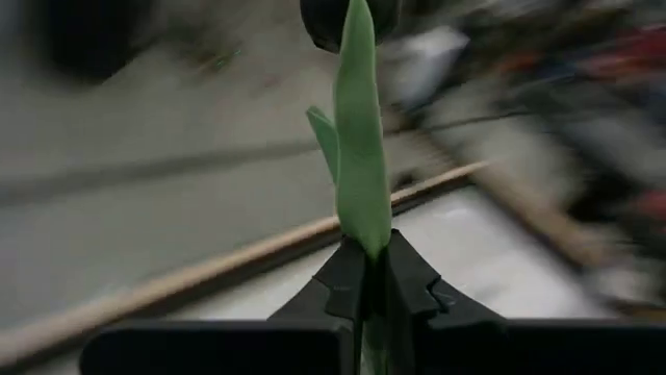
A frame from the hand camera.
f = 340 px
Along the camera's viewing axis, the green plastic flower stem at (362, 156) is 0.1m out.
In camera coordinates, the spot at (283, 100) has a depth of 2.5m.
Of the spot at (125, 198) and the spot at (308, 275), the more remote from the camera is the spot at (125, 198).
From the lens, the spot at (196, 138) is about 1.9m away.
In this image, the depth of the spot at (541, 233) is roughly 0.6m.
